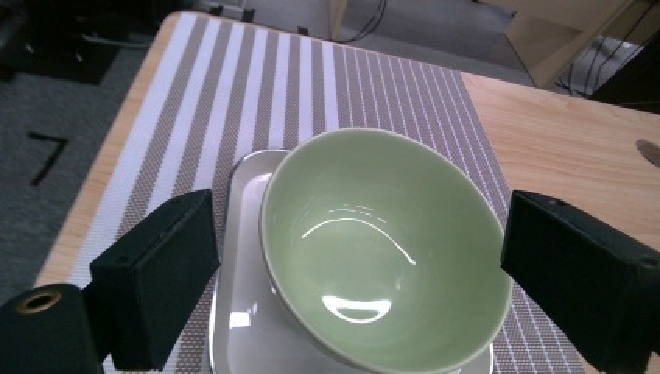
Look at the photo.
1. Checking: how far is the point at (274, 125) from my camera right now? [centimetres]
26.4
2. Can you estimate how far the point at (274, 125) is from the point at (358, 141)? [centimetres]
10.1
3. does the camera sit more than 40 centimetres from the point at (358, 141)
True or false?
False
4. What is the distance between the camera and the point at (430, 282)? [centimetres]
19.1
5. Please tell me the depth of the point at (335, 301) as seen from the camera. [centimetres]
19.6
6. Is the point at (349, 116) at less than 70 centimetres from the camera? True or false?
True
